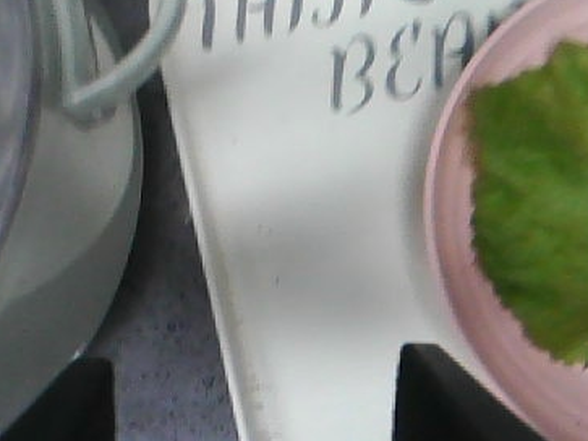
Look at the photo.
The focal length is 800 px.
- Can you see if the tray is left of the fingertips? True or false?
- False.
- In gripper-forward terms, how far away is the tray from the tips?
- 226 mm.
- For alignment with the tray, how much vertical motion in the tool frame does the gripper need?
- 24 mm up.
